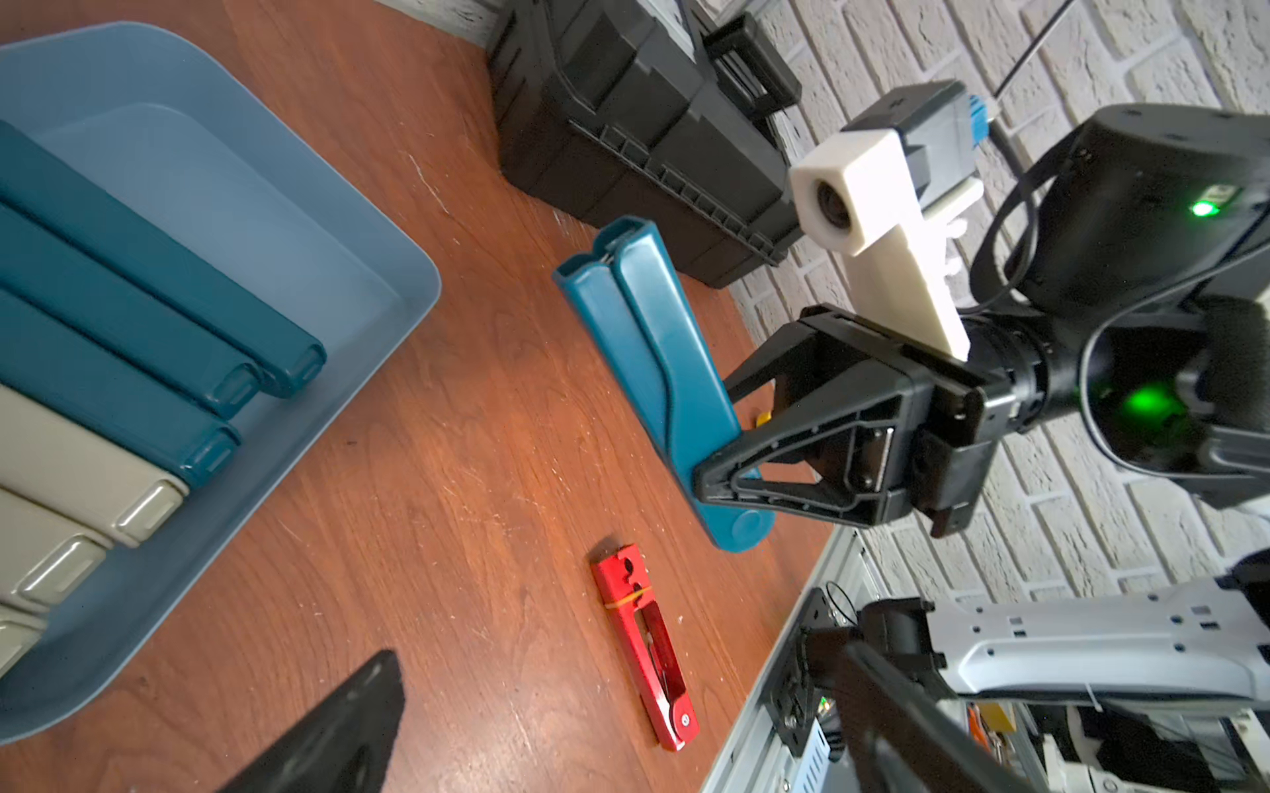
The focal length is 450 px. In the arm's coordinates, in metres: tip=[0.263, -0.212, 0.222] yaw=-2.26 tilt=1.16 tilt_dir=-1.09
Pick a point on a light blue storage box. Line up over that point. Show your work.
Light blue storage box: pixel (206, 206)
Where the gripper would land: (351, 678)
Error right in the image ≈ -0.143 m
Error up in the image ≈ 0.223 m
Image right, in the arm's axes = (cos(yaw), sin(yaw)) = (cos(-2.26), sin(-2.26)) = (-0.636, -0.772)
Image up, in the arm's axes = (-sin(yaw), cos(yaw)) = (0.772, -0.636)
Move = error right · image right + error up · image up = -0.143 · (-0.636, -0.772) + 0.223 · (0.772, -0.636) = (0.263, -0.031) m
Target = tip + move = (0.263, -0.212) + (0.263, -0.031) = (0.526, -0.243) m
Distance to move = √(0.263² + (-0.031)²) = 0.265 m
Lined up already (within 0.02 m)? 0.265 ≥ 0.02, so no
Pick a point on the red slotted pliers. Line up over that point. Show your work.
Red slotted pliers: pixel (646, 652)
Where the gripper would land: (351, 678)
Error right in the image ≈ 0.201 m
Error up in the image ≈ 0.018 m
Image right, in the arm's axes = (cos(yaw), sin(yaw)) = (cos(-2.26), sin(-2.26)) = (-0.636, -0.772)
Image up, in the arm's axes = (-sin(yaw), cos(yaw)) = (0.772, -0.636)
Move = error right · image right + error up · image up = 0.201 · (-0.636, -0.772) + 0.018 · (0.772, -0.636) = (-0.114, -0.167) m
Target = tip + move = (0.263, -0.212) + (-0.114, -0.167) = (0.149, -0.379) m
Distance to move = √((-0.114)² + (-0.167)²) = 0.202 m
Lined up already (within 0.02 m)? 0.202 ≥ 0.02, so no
